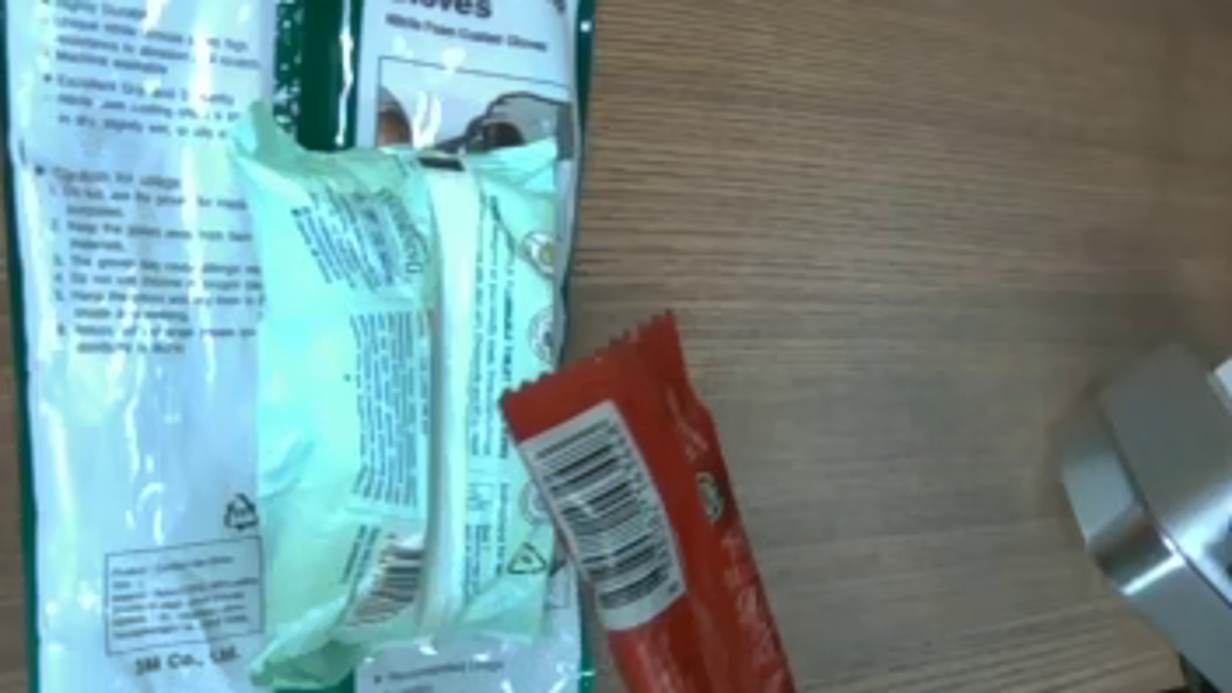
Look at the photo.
For grasp planning: is the width of the white barcode label near column 582, row 456 less than 0.03 m? Write 1 for yes and 0 for no. Answer: 1
In this photo, which way must the green packet near column 404, row 232 travel vertically to reach the white barcode label near column 582, row 456: up or down? Answer: Down
Keeping the camera still, which direction would the green packet near column 404, row 232 have to move to be centred left-to-right in the image? Answer left or right. Answer: Right
